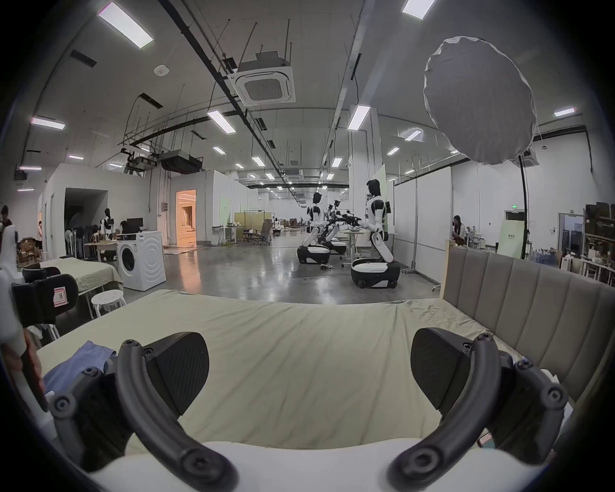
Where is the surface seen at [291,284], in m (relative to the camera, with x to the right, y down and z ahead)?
(-0.242, 0.605, 2.807)

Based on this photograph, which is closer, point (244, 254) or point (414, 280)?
point (414, 280)

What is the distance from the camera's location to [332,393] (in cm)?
39.7

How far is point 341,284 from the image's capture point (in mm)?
2736

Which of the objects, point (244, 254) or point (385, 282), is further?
point (244, 254)

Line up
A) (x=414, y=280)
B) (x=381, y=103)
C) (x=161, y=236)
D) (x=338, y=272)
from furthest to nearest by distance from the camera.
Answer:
1. (x=381, y=103)
2. (x=338, y=272)
3. (x=414, y=280)
4. (x=161, y=236)

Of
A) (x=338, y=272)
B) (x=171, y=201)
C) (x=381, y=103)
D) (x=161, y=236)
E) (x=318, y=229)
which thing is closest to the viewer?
(x=161, y=236)

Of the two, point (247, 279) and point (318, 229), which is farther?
point (318, 229)

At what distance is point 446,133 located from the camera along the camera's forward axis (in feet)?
2.824

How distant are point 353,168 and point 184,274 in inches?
232.44

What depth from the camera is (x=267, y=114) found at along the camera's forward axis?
569.4 centimetres

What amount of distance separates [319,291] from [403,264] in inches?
86.83

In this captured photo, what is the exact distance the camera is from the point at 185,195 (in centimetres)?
667.2

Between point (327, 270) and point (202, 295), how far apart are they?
109.78 inches

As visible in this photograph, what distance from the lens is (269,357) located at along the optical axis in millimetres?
550

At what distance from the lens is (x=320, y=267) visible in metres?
3.825

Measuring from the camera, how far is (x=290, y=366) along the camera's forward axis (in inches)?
20.15

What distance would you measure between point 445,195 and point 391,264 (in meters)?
1.359

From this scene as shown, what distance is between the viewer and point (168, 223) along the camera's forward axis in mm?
6362

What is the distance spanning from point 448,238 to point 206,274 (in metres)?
4.199

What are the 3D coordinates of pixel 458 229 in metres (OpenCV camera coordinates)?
(4.062, -0.452, 3.793)

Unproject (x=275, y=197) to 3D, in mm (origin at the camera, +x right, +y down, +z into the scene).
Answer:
(-1405, -2152, 7722)

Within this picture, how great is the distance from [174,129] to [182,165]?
2.185 meters
